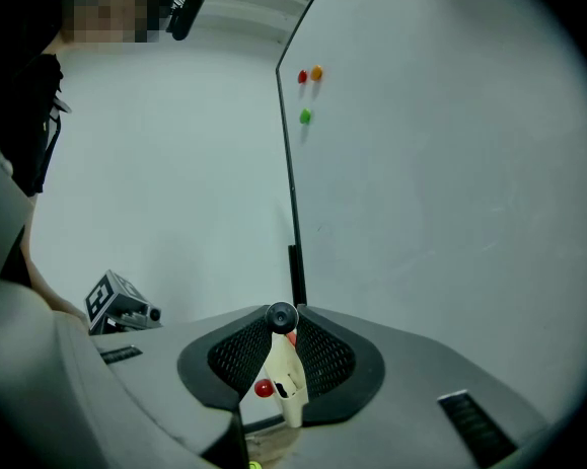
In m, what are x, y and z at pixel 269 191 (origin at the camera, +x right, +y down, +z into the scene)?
(-0.129, -0.226, 0.787)

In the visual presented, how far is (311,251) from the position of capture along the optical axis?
261 mm

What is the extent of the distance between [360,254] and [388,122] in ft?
0.464

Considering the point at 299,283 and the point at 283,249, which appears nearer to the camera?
the point at 299,283

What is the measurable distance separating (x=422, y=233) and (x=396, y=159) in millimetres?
69

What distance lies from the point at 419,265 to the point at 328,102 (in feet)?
0.778

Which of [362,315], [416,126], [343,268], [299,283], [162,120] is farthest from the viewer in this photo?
[162,120]

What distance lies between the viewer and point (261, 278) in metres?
0.721

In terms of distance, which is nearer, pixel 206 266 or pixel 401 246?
pixel 401 246

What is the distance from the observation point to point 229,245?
0.673 meters

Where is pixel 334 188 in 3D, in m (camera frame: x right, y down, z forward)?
(0.055, -0.061, 0.198)

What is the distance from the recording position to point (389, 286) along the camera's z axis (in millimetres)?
134

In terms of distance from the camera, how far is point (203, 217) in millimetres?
631

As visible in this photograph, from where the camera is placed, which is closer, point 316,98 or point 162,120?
point 316,98

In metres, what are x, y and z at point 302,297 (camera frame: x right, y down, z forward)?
(0.018, 0.124, 0.291)

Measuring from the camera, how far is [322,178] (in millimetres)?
217

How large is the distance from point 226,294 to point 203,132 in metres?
0.848

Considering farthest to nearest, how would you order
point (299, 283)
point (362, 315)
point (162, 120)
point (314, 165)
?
point (162, 120) > point (299, 283) > point (314, 165) > point (362, 315)

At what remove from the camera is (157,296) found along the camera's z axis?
502mm

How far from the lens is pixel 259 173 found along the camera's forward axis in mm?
772

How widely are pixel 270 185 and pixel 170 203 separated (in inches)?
19.69

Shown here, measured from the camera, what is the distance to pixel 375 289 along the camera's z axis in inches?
5.87

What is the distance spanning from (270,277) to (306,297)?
1.593 feet
